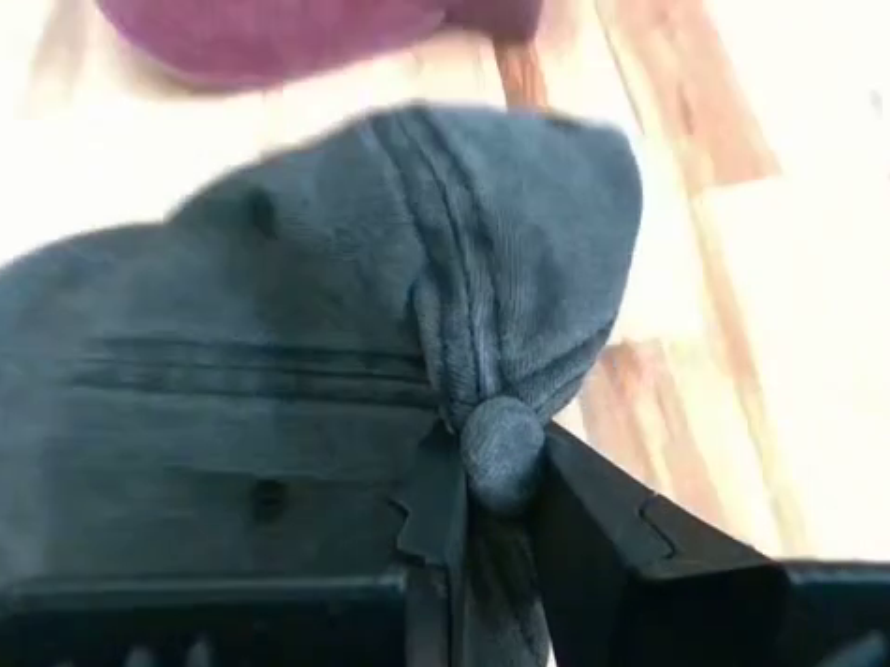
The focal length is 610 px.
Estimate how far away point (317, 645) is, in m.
0.035
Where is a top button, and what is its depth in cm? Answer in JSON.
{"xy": [503, 450], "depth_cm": 8.6}
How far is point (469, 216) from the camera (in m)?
0.098
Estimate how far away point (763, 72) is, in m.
0.226
